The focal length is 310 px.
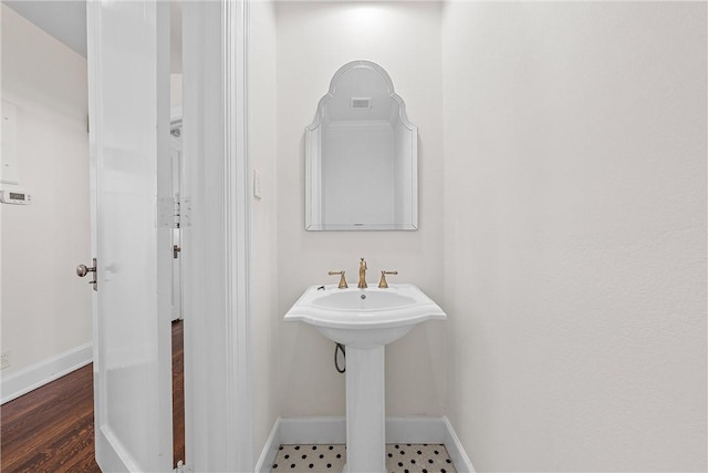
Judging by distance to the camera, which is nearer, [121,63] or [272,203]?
[121,63]

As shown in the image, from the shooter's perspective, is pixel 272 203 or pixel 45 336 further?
pixel 45 336

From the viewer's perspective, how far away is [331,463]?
143cm

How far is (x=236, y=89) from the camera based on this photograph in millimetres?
1011

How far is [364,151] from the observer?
164 centimetres

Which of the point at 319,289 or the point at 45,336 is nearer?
the point at 319,289

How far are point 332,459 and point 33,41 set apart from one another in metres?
3.28

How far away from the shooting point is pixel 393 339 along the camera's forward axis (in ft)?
3.87

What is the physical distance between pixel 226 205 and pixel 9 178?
2138 millimetres

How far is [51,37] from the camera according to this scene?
2.30 metres

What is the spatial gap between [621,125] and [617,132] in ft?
0.04

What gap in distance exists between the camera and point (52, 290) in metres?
2.29

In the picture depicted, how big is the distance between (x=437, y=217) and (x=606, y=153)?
1.03 m

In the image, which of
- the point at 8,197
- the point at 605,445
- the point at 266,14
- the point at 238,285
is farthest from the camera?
the point at 8,197

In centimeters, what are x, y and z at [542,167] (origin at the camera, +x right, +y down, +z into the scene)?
(47, -17, 79)

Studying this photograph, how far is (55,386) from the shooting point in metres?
2.14

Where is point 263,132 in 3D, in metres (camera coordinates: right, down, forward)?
(-0.39, -0.45, 1.36)

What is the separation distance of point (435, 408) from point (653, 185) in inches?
57.4

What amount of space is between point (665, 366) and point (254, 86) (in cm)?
140

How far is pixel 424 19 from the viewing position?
64.1 inches

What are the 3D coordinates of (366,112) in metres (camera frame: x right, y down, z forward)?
(0.07, -0.64, 1.63)

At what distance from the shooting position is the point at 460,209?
4.53 feet

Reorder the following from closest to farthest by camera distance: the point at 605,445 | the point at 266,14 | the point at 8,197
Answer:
1. the point at 605,445
2. the point at 266,14
3. the point at 8,197
